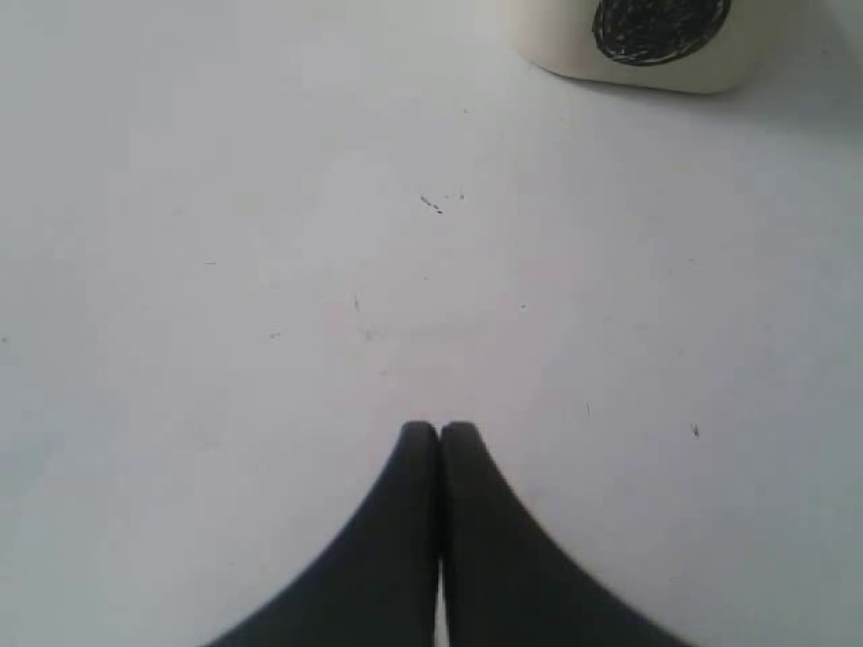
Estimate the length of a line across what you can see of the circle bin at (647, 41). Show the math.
Physical size ≈ 13.6 cm
Edge pixels: (517, 46), (765, 46)
Apparent size = 765 - 517 = 248 px
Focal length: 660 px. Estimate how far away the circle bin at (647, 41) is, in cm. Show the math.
Distance = focal length · physical size / apparent size = 660 · 13.6 / 248 = 36.2 cm
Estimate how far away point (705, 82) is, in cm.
38.5
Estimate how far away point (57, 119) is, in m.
0.321
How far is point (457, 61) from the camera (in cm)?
39.3
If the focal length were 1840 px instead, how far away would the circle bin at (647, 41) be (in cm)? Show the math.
Distance = focal length · physical size / apparent size = 1840 · 13.6 / 248 = 100.9 cm
